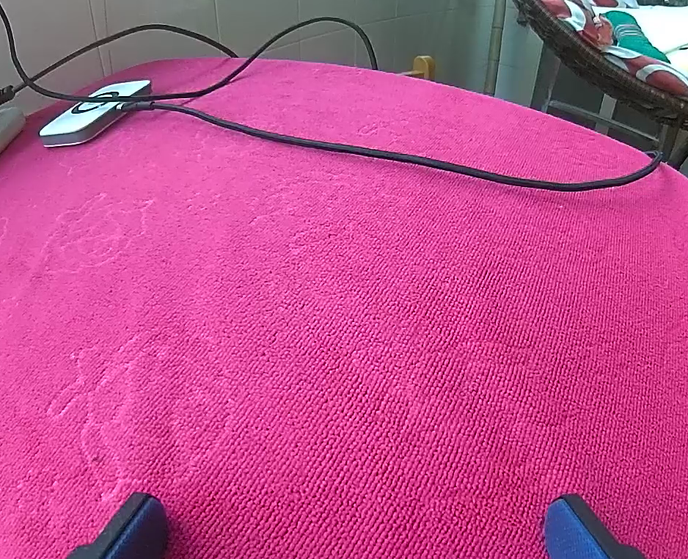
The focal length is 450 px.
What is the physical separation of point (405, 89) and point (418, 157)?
0.120 metres

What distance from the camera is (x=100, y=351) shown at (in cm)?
14.3

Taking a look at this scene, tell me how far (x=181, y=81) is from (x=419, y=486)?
38.3 centimetres

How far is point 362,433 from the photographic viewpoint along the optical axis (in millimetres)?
120

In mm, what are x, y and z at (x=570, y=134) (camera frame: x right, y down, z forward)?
(153, -107, 275)

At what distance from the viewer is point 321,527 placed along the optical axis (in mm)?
101

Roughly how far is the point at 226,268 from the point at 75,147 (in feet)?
0.695

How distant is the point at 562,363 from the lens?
0.137 m

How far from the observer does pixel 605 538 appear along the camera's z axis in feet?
0.241

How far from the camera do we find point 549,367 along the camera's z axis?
13.6 cm

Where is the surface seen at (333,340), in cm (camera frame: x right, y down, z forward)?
(-0.3, 2.0, 14.5)

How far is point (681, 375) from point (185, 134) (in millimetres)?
296

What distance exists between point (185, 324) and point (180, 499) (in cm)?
6.4

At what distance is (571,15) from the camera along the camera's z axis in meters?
0.672

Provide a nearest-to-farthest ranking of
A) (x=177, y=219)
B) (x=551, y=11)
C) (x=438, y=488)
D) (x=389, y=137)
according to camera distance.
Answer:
(x=438, y=488) < (x=177, y=219) < (x=389, y=137) < (x=551, y=11)

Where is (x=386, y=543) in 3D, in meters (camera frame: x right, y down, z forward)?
(0.010, 0.064, 0.097)

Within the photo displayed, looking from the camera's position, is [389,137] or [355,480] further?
[389,137]

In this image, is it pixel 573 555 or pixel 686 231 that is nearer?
pixel 573 555

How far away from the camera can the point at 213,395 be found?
0.425 ft

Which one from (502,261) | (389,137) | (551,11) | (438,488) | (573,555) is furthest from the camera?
(551,11)

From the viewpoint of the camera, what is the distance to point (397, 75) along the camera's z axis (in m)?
0.341

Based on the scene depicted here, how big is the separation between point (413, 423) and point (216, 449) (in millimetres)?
56

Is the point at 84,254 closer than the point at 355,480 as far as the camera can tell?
No
